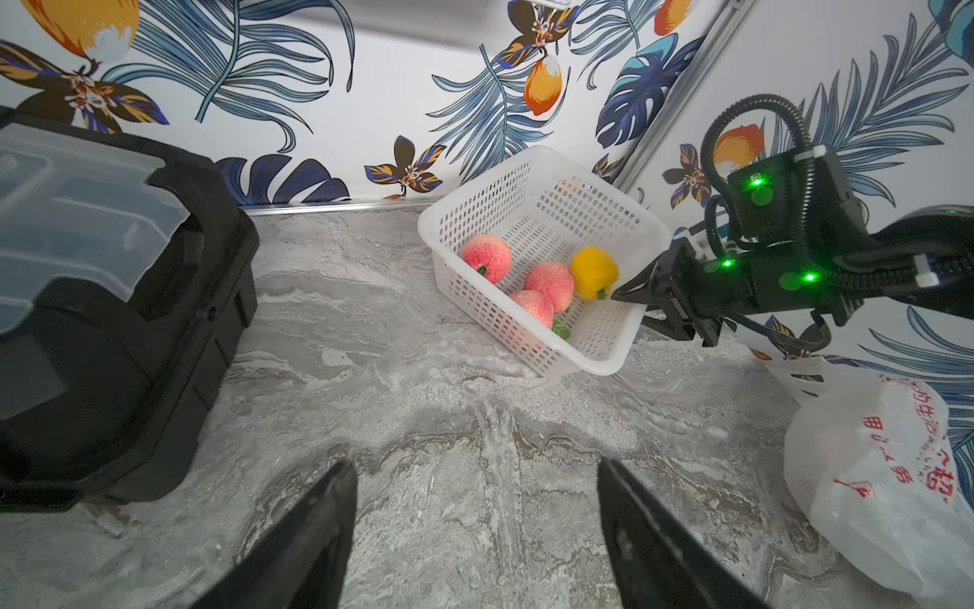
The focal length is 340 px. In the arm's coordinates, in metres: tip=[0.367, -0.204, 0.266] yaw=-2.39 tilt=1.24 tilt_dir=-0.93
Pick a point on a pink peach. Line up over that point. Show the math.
Pink peach: pixel (549, 277)
Where the gripper would land: (385, 579)
Offset right in the picture: about 0.169 m
Offset up in the picture: about 0.320 m
Picture right, in the arm's axes = (cos(yaw), sin(yaw)) = (cos(-2.39), sin(-2.39)) = (-0.731, -0.683)
Picture up, in the arm's axes = (-sin(yaw), cos(yaw)) = (0.683, -0.731)
Move = offset right * picture right + offset up * picture up = 0.169 * (-0.731, -0.683) + 0.320 * (0.683, -0.731) = (0.095, -0.349) m
Target = tip + move = (0.367, -0.204) + (0.095, -0.349) = (0.462, -0.553) m
Distance to move = sqrt(0.095^2 + (-0.349)^2) = 0.362 m
Already lined up (within 0.02 m)? 0.362 >= 0.02, so no
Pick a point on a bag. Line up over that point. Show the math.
Bag: pixel (870, 470)
Where the gripper would land: (385, 579)
Offset right in the picture: about 0.426 m
Offset up in the picture: about 0.075 m
Picture right, in the arm's axes = (cos(yaw), sin(yaw)) = (cos(-2.39), sin(-2.39)) = (-0.731, -0.683)
Picture up, in the arm's axes = (-sin(yaw), cos(yaw)) = (0.683, -0.731)
Move = offset right * picture right + offset up * picture up = 0.426 * (-0.731, -0.683) + 0.075 * (0.683, -0.731) = (-0.260, -0.346) m
Target = tip + move = (0.367, -0.204) + (-0.260, -0.346) = (0.107, -0.550) m
Distance to move = sqrt((-0.260)^2 + (-0.346)^2) = 0.433 m
Already lined up (within 0.02 m)? 0.433 >= 0.02, so no
